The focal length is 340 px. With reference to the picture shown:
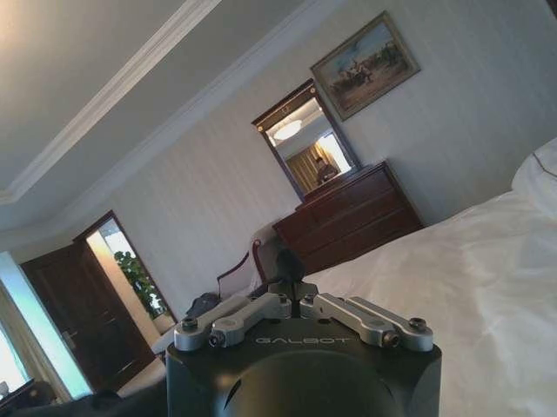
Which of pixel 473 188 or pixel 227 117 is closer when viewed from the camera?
pixel 473 188

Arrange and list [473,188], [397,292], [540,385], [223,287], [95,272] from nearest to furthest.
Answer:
[540,385] → [397,292] → [473,188] → [223,287] → [95,272]

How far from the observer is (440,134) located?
9.853 feet

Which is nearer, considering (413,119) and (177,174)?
(413,119)

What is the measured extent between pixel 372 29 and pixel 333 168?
1.293 meters

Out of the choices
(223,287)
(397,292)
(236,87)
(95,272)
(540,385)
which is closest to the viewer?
(540,385)

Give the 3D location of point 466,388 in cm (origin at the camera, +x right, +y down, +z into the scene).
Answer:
(28.3, 26.1, 49.8)

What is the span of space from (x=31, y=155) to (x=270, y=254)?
2.393 m

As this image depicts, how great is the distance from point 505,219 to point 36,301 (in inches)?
192.74

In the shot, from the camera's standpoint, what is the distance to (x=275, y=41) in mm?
3310

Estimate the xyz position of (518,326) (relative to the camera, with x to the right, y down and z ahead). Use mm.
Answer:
(385, 181, 533)

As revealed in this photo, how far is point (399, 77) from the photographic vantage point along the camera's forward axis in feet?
9.908

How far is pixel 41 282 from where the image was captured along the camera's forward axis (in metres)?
4.247

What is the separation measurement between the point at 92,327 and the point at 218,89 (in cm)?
348.4

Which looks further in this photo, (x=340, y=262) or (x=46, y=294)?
(x=46, y=294)

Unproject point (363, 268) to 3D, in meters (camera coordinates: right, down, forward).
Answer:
(0.333, 0.209, 1.270)

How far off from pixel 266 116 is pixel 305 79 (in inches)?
20.38

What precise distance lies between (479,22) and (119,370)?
5495mm

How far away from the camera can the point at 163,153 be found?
13.234 ft

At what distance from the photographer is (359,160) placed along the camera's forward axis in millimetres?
3284

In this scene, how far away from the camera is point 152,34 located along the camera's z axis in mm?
2551

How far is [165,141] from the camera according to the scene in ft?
12.946

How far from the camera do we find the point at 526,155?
2.778 meters
